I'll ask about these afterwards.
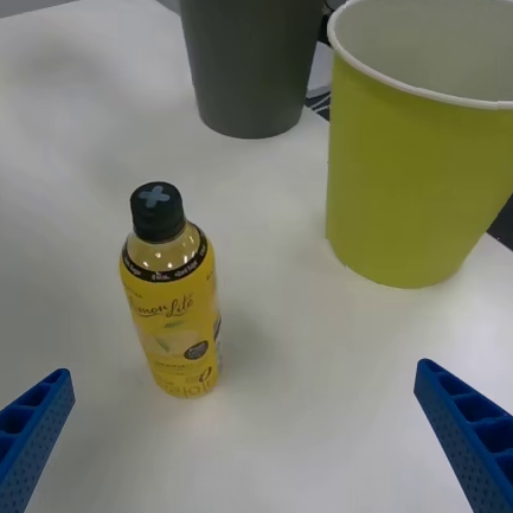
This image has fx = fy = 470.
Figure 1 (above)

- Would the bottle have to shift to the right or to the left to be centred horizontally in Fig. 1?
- Right.
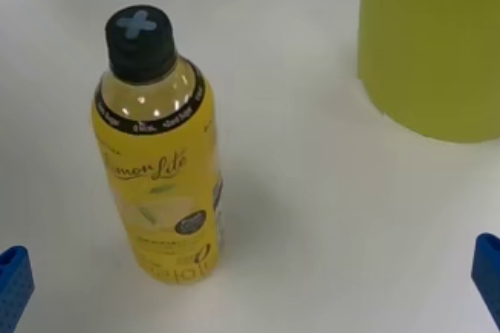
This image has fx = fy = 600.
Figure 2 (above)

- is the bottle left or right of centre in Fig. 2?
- Left.
